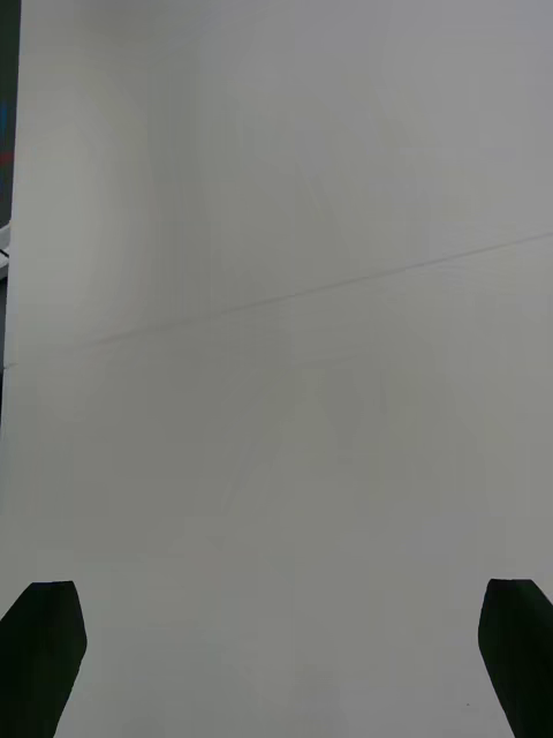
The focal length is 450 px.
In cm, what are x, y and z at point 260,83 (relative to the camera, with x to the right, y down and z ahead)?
(-0.9, -26.1, 40.9)

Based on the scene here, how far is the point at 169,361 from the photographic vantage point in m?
0.37

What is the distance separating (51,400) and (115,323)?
0.09m

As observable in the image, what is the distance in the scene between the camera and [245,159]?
1.290 feet

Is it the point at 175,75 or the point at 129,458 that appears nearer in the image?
the point at 129,458

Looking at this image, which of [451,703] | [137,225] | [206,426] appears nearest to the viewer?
[451,703]

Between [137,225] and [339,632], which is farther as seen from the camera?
[137,225]

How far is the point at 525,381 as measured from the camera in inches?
11.29

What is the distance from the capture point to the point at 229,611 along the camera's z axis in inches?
12.06

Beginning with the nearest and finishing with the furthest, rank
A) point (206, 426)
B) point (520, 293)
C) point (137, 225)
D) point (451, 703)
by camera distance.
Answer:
point (451, 703), point (520, 293), point (206, 426), point (137, 225)

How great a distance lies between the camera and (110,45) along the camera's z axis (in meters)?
0.48

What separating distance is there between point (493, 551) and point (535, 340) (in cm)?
13.5

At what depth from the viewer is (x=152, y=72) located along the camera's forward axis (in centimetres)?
45.4

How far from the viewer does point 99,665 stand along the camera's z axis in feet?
1.06

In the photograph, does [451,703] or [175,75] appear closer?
[451,703]

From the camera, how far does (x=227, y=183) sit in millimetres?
393

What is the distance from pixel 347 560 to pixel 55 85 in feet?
1.84

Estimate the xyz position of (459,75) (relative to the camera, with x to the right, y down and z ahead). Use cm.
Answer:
(14.8, -23.2, 35.2)

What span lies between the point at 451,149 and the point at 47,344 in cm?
37.5

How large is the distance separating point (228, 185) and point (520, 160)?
0.745 ft

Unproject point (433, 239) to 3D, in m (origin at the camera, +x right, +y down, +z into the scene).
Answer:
(0.118, -0.095, 0.327)

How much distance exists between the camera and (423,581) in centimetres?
27.7

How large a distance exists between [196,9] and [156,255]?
10.86 inches
